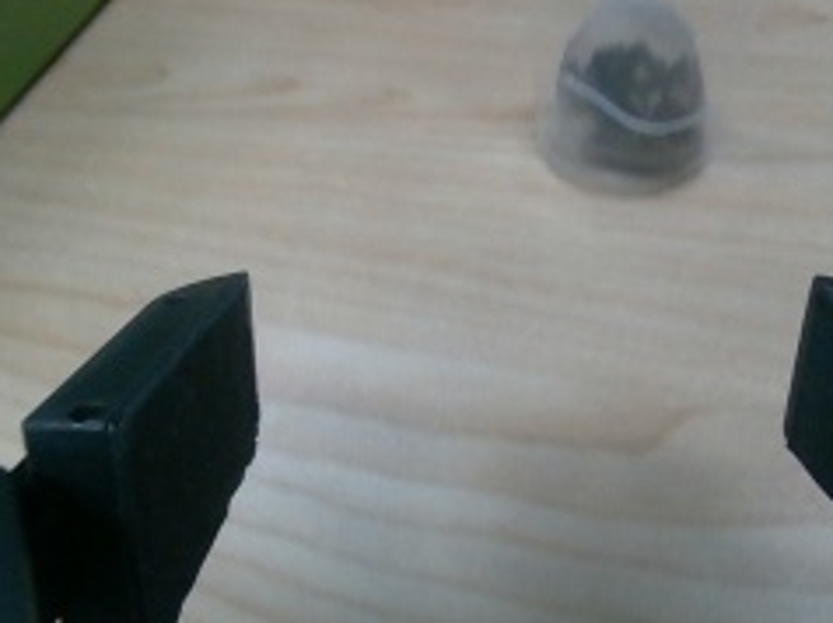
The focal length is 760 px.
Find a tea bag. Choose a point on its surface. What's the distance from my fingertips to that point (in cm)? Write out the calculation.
Where the fingertips would meet: at (507, 334), depth ≈ 11.2 cm
Tea bag: at (624, 127), depth ≈ 18.4 cm
Ahead = object depth - fingertip depth = 18.4 - 11.2 = 7.2 cm
Right of the fingertips ≈ 3.4 cm
Down from the fingertips ≈ -4.6 cm
Straight-line distance = √(ahead² + right² + down²) = √(7.2² + 3.4² + (-4.6)²) = 9.2 cm
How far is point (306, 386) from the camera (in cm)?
17.5
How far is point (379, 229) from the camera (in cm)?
20.5
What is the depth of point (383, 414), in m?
0.168
